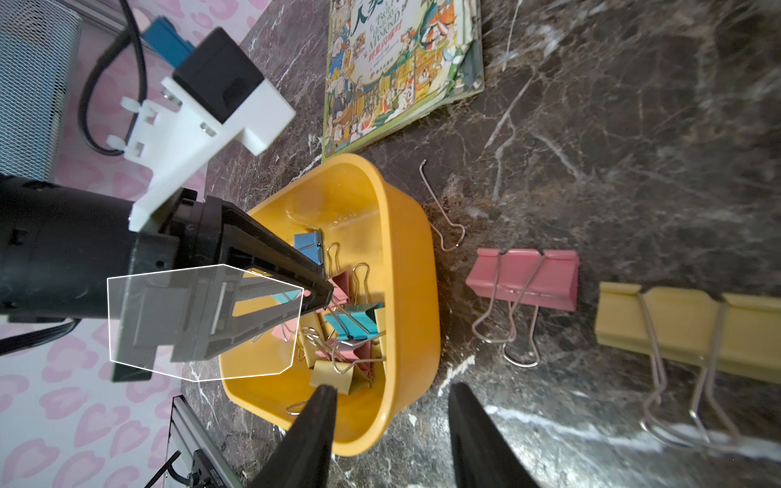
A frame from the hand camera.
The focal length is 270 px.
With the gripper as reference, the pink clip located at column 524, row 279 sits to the right.
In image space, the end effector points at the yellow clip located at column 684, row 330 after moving up.
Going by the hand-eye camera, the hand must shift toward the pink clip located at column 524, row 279 up.
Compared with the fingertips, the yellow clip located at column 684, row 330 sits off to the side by 110 mm right.
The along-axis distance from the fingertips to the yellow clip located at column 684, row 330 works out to 16 mm.
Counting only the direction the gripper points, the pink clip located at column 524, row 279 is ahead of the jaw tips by 55 mm.
